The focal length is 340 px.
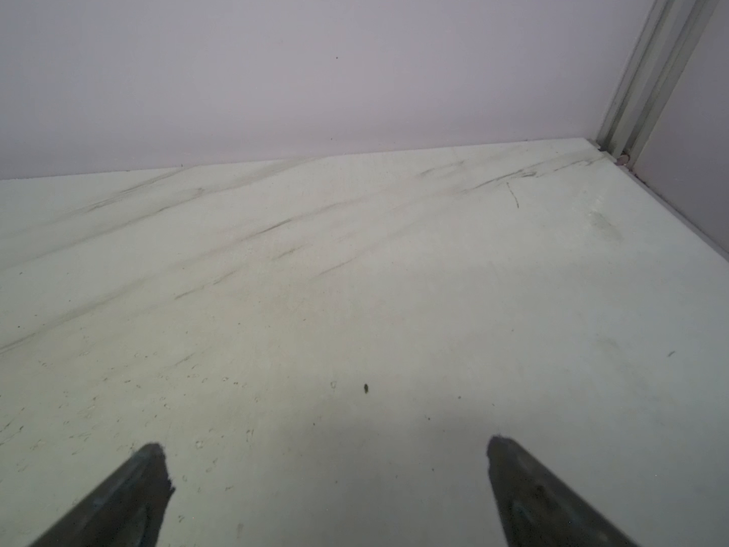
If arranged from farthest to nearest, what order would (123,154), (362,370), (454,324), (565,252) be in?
1. (123,154)
2. (565,252)
3. (454,324)
4. (362,370)

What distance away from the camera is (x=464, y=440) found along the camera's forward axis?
17.0cm

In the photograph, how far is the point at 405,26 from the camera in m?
0.326

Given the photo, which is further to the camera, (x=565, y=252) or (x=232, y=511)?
(x=565, y=252)

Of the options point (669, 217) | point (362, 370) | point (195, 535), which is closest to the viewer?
point (195, 535)

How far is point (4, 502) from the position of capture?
0.141 meters

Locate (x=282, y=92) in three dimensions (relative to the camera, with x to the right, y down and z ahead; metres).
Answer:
(-0.089, -0.181, 0.352)

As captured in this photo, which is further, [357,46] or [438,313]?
[357,46]

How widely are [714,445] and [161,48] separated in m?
0.476

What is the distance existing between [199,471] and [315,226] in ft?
0.600

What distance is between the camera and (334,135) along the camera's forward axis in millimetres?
388

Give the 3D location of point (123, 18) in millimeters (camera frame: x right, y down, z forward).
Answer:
(-231, -228, 294)

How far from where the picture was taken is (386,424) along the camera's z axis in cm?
17.3

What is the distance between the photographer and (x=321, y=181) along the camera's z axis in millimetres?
330

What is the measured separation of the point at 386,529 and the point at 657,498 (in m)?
0.112

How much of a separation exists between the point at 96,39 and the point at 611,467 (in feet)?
1.622

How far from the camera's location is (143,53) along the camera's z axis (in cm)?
31.4

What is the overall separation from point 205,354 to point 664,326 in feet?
0.881

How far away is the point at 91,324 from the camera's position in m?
0.210

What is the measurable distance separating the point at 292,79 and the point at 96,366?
0.301m

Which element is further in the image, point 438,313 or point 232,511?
point 438,313

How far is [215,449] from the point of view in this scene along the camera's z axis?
0.530ft

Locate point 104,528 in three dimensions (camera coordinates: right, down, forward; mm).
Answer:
(-55, 50, 66)
